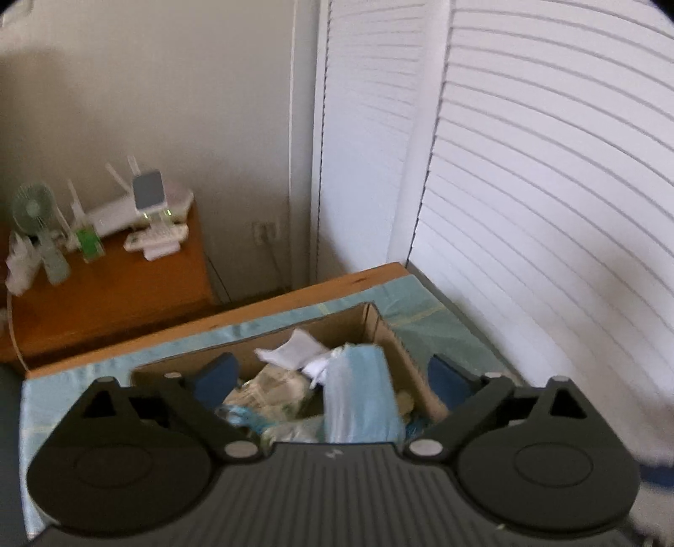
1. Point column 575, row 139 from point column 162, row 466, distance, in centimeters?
33.2
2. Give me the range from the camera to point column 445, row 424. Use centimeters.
6.8
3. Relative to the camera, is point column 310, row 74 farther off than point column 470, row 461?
Yep
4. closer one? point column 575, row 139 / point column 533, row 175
point column 575, row 139
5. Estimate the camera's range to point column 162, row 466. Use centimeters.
4.8
